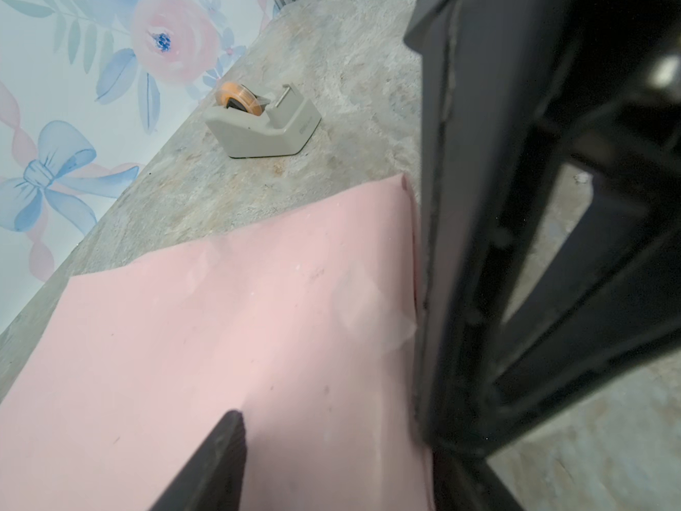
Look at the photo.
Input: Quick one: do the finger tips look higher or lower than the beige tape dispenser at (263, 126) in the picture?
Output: lower
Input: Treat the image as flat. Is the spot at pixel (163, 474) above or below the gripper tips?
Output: below
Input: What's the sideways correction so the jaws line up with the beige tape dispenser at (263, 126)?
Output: left 2.7in
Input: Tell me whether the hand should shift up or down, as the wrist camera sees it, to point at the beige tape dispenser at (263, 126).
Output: up
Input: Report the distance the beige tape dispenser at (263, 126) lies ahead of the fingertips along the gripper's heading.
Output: 10.7in
